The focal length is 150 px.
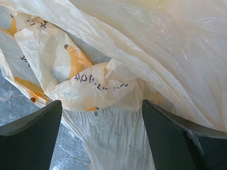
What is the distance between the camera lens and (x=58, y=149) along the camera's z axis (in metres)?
0.20

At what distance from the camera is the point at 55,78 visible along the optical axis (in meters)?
0.17

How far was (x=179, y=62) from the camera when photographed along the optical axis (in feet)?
0.54

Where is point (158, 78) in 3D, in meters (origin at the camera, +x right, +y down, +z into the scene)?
(0.039, -0.006, 0.138)

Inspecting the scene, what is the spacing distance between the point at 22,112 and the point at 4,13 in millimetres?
139

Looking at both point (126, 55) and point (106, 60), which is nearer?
point (126, 55)

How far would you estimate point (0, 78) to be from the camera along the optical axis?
0.733ft

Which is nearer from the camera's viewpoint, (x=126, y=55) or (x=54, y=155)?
(x=126, y=55)

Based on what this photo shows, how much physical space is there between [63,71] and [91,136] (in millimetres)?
84

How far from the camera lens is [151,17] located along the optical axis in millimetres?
173

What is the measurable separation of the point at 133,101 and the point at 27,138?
11.2 cm

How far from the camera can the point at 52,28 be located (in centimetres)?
17.1

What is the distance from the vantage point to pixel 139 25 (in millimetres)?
170

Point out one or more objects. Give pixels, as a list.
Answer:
- printed film (95, 81)

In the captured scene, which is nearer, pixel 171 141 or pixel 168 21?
pixel 171 141

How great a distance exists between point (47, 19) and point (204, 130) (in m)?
0.17

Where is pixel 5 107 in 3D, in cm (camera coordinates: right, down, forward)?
(-16.3, 3.5, 21.8)

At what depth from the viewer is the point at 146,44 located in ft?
0.54
